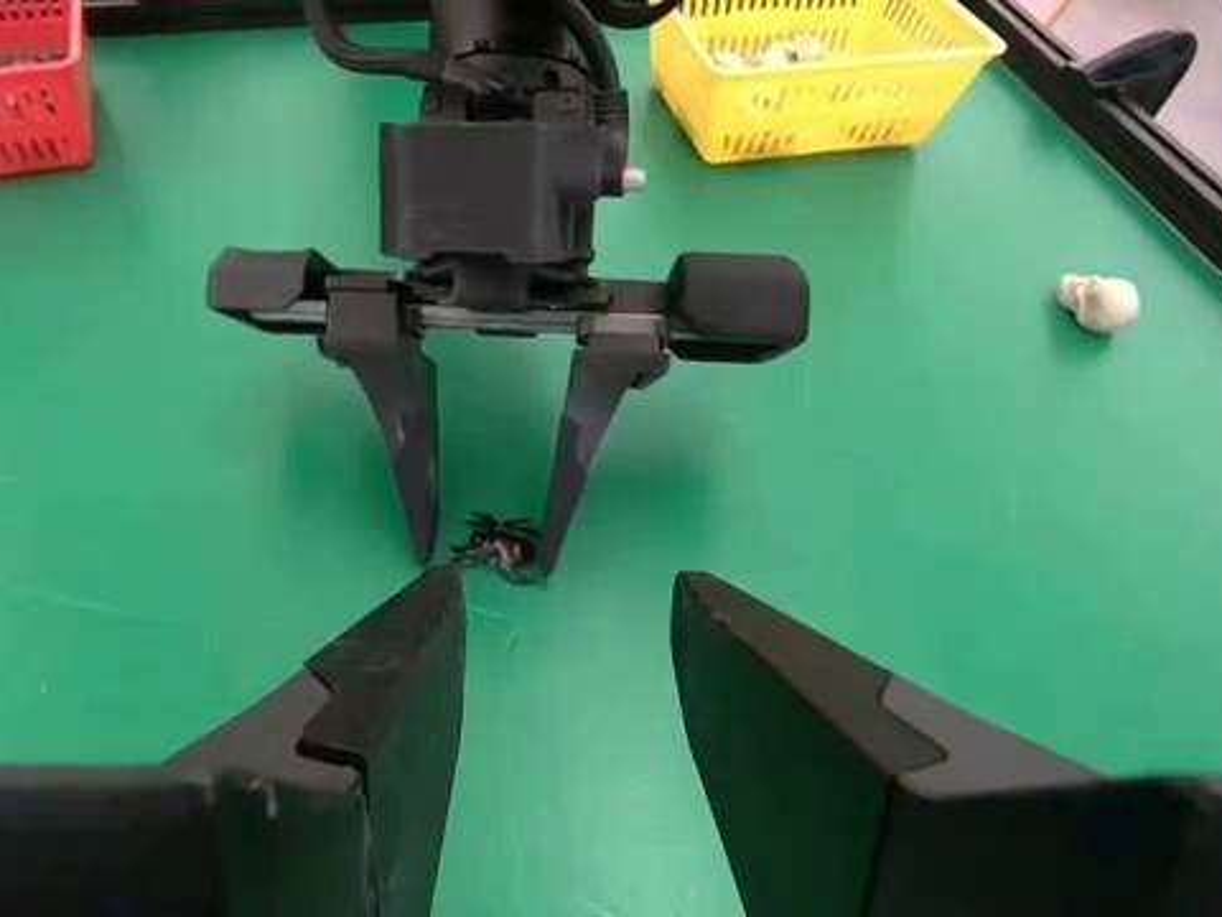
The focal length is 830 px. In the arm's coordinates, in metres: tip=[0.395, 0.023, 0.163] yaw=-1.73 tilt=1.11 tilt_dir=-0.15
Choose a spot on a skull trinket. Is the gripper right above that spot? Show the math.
Skull trinket: pixel (1098, 304)
Spot straight below the gripper: (541, 905)
Gap right in the picture ≈ 0.244 m
Gap up in the picture ≈ 0.227 m
Picture right, in the arm's axes = (cos(yaw), sin(yaw)) = (cos(-1.73), sin(-1.73)) = (-0.159, -0.987)
Picture up, in the arm's axes = (-sin(yaw), cos(yaw)) = (0.987, -0.159)
Move = gap right * picture right + gap up * picture up = 0.244 * (-0.159, -0.987) + 0.227 * (0.987, -0.159) = (0.185, -0.277) m
New position = tip + move = (0.395, 0.023) + (0.185, -0.277) = (0.580, -0.254) m
Length of the move = sqrt(0.185^2 + (-0.277)^2) = 0.333 m
Lined up (within 0.02 m)? 0.333 >= 0.02, so no
